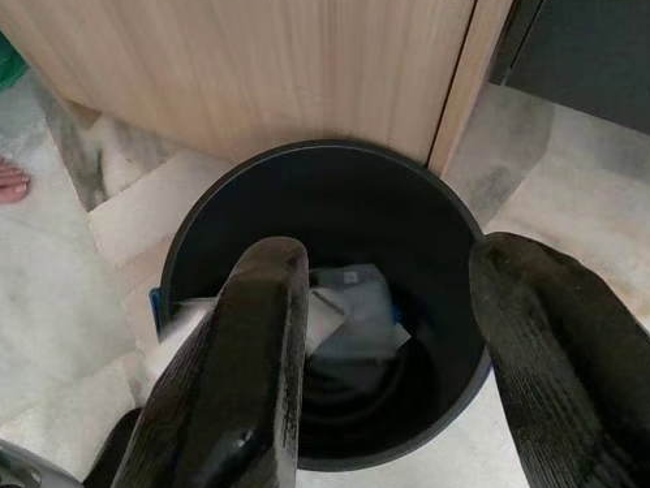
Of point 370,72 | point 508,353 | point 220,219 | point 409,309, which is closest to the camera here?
point 508,353

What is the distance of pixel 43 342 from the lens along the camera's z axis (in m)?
0.74

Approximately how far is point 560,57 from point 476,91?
0.18 metres

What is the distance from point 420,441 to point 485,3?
309mm

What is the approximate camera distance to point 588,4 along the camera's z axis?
44.4cm

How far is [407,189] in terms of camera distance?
51.5 cm

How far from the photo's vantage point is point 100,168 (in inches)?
32.93

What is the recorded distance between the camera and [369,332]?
27.49 inches

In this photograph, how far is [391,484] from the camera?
25.78 inches

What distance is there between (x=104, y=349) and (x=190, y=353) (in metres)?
0.74

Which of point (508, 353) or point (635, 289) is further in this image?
point (635, 289)

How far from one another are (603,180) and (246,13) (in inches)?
24.32

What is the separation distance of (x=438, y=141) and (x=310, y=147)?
4.57 inches

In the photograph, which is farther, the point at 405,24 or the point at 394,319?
the point at 394,319

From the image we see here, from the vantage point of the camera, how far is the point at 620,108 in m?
0.54

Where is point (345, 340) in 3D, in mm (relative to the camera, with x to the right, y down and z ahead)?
(27, 126, 694)

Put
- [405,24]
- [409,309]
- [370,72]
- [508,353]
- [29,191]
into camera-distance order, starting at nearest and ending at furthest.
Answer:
[508,353], [405,24], [370,72], [409,309], [29,191]

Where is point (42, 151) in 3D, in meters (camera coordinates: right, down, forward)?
(-0.467, -0.152, 0.856)

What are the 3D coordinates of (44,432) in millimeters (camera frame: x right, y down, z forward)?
(-371, 250, 699)

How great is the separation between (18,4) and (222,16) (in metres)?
0.31

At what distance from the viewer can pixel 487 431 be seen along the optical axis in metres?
0.67

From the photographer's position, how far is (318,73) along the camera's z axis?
44.5 centimetres
